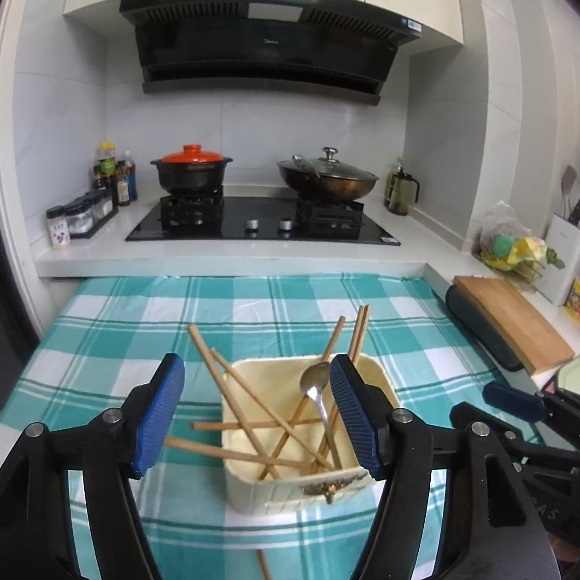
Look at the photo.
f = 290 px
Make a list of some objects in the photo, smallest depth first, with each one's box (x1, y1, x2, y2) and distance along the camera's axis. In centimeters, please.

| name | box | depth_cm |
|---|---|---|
| wooden chopstick | [164, 435, 311, 469] | 14.9 |
| metal spoon | [300, 361, 341, 469] | 25.6 |
| cream plastic basket | [222, 355, 400, 515] | 28.2 |
| wooden chopstick | [311, 305, 369, 474] | 28.6 |
| seasoning jar | [46, 205, 70, 250] | 58.3 |
| seasoning jar | [65, 198, 94, 235] | 65.5 |
| black pot | [151, 158, 233, 195] | 74.4 |
| black gas stove | [126, 191, 400, 246] | 80.2 |
| seasoning jar | [98, 190, 113, 217] | 81.9 |
| seasoning jar | [97, 142, 117, 176] | 86.9 |

